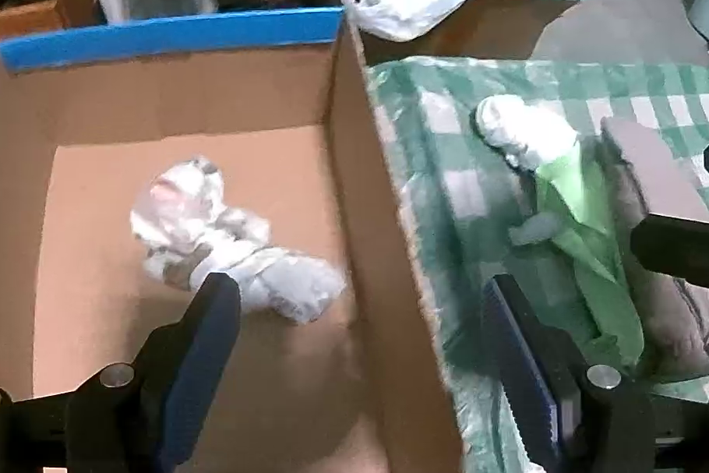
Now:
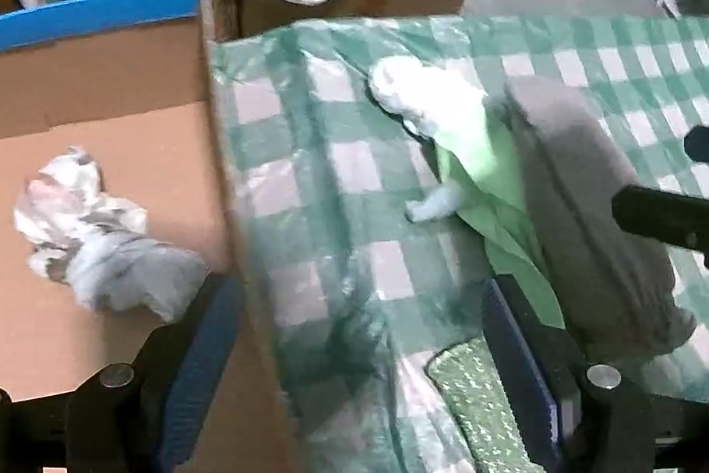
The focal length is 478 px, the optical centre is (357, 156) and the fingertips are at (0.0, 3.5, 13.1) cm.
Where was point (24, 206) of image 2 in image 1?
[142, 209]
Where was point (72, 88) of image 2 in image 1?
[197, 100]
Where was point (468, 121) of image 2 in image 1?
[566, 156]
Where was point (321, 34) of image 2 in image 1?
[430, 70]
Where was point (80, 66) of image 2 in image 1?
[212, 80]
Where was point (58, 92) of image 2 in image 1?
[180, 103]
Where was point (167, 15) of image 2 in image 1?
[305, 40]
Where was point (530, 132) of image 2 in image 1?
[624, 168]
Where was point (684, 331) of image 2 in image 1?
out of view
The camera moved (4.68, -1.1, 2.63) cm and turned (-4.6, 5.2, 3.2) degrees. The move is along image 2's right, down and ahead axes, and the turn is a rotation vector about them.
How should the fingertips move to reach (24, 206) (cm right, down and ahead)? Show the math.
Match in image 1: (142, 209)
Lens distortion: too large to triangulate
Estimated depth ~ 23.9 cm
Right of the camera ~ -20.3 cm
Down from the camera ~ 3.0 cm
Offset = (right, down, depth) - fingertips = (-20.3, 3.0, 23.9) - (0.0, 3.5, 13.1) = (-20.3, -0.5, 10.8) cm
Would the fingertips close on that exact spot? no
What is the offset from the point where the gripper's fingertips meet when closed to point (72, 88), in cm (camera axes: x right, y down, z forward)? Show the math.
Match in image 1: (197, 100)
Lens distortion: too large to triangulate
Estimated depth ~ 26.8 cm
Right of the camera ~ -18.5 cm
Down from the camera ~ -4.4 cm
Offset = (right, down, depth) - fingertips = (-18.5, -4.4, 26.8) - (0.0, 3.5, 13.1) = (-18.5, -7.9, 13.7) cm
Would the fingertips close on that exact spot? no
